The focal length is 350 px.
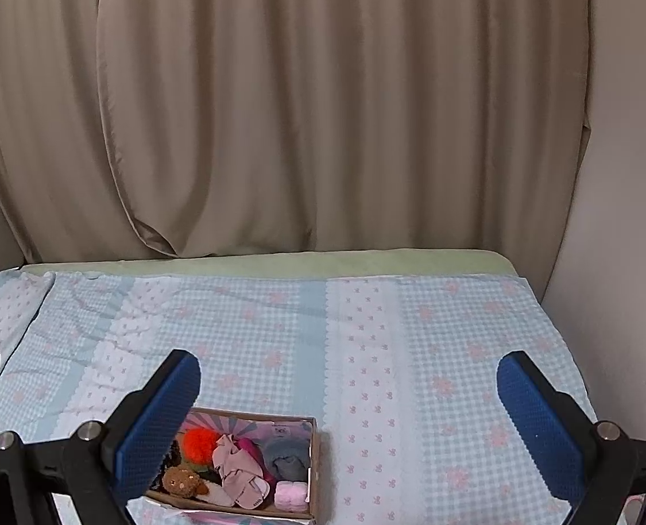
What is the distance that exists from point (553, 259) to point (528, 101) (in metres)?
0.47

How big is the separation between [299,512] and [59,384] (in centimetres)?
64.7

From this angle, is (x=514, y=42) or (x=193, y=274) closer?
(x=514, y=42)

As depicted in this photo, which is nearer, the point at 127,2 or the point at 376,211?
the point at 127,2

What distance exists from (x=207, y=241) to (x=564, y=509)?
3.634ft

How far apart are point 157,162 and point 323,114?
1.536 ft

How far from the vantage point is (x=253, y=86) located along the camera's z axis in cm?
79.0

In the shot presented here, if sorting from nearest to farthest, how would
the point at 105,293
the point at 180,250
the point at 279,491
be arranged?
the point at 279,491, the point at 105,293, the point at 180,250

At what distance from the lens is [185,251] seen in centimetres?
106.1

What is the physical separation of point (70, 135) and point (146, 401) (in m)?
1.14

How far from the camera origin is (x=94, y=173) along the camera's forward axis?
35.29 inches

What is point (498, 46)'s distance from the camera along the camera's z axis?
0.70 metres

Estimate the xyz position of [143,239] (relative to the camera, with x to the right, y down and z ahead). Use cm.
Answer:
(-56.5, -6.9, 100.4)

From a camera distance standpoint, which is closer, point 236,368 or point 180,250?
point 236,368

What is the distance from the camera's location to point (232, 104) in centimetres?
81.8

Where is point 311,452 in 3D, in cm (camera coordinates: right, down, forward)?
(-2.0, 27.8, 46.4)

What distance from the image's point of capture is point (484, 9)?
2.105 feet

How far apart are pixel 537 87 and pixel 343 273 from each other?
0.72 m

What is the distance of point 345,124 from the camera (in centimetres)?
85.5

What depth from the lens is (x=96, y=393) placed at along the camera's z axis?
63.8 centimetres

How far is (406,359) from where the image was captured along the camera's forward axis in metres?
0.70

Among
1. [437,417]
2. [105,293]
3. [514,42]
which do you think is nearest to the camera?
[437,417]

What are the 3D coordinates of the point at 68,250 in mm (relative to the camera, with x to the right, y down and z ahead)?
(-976, -36, 1086)
